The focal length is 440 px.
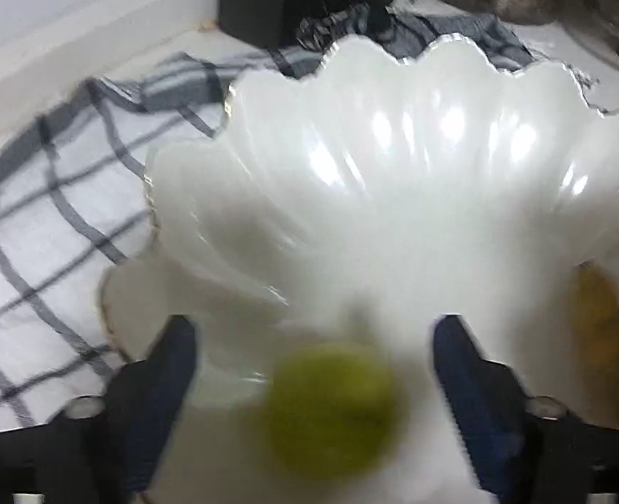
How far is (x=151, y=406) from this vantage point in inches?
3.17

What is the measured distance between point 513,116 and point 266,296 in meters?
0.17

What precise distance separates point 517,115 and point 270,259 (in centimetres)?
16.1

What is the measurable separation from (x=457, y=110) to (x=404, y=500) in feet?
0.65

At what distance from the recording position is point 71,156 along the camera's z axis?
260 millimetres

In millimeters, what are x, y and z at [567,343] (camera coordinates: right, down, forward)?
(127, 48, 188)

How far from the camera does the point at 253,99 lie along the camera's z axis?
0.20 m

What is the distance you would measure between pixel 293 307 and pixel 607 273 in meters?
0.17

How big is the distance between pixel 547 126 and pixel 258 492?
23.4 centimetres

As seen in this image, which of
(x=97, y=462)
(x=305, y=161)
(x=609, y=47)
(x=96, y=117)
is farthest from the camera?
(x=609, y=47)

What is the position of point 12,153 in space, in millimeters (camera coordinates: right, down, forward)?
(-210, -64, 253)

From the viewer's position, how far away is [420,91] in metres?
0.23

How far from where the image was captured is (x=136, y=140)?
0.891 feet

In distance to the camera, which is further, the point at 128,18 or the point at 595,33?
the point at 595,33

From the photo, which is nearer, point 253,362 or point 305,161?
point 253,362

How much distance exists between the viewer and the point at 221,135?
189 millimetres

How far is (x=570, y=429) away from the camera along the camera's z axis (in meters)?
0.07

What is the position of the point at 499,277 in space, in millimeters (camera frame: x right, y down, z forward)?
(98, 14, 212)

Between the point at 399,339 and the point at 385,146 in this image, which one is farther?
the point at 385,146

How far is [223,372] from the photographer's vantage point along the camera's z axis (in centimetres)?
16.2

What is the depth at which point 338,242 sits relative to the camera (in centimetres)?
21.8

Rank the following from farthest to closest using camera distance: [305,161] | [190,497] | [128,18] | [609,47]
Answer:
[609,47], [128,18], [305,161], [190,497]

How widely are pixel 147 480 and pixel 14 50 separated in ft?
1.11
